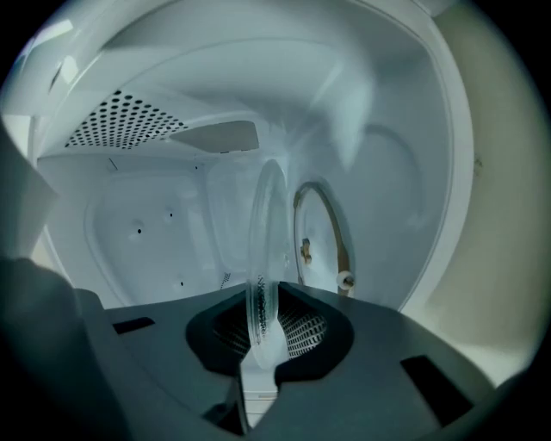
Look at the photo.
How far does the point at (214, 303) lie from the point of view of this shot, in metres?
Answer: Somewhere near 0.066 metres.
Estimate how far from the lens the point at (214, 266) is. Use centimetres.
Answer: I'd say 29.8 centimetres.
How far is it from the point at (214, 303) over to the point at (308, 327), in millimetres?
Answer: They're about 60 millimetres apart.
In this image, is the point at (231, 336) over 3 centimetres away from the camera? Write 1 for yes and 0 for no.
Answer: 1
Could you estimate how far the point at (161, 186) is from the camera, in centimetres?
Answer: It's roughly 16.9 centimetres from the lens.
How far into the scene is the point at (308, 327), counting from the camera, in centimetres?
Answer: Roughly 6.7 centimetres.
